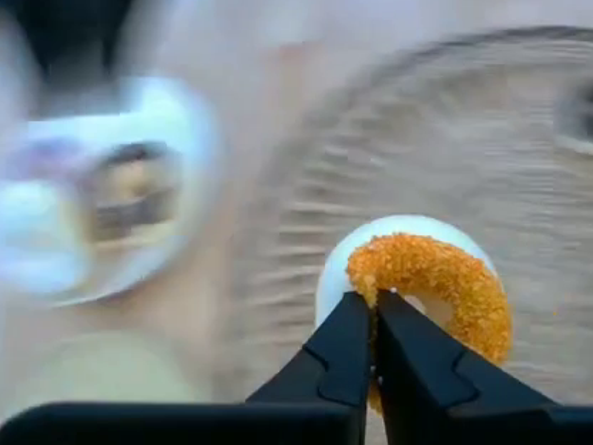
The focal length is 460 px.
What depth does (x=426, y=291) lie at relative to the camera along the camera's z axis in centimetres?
11.1

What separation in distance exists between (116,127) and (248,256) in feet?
0.551

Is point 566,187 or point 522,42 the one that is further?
point 522,42

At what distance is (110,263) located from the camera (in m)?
0.334

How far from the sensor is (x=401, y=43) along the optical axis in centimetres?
35.3

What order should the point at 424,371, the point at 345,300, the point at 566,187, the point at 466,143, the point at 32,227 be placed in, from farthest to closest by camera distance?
1. the point at 32,227
2. the point at 466,143
3. the point at 566,187
4. the point at 345,300
5. the point at 424,371

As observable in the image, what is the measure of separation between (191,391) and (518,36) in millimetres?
324

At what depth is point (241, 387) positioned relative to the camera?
285 mm

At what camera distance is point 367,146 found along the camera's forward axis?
1.060ft

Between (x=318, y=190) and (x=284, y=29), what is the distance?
0.164m

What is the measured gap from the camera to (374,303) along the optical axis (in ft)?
0.319

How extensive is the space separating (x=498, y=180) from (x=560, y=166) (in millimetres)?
39

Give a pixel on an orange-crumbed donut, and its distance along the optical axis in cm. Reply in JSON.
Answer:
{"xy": [429, 290], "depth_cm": 11.1}

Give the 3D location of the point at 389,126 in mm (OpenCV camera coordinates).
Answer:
(66, -68, 324)

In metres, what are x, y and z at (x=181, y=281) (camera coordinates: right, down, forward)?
(-0.080, 0.042, 0.330)

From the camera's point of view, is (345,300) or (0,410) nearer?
(345,300)

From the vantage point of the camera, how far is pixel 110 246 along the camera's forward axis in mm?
338

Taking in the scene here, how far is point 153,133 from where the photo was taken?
1.246 ft
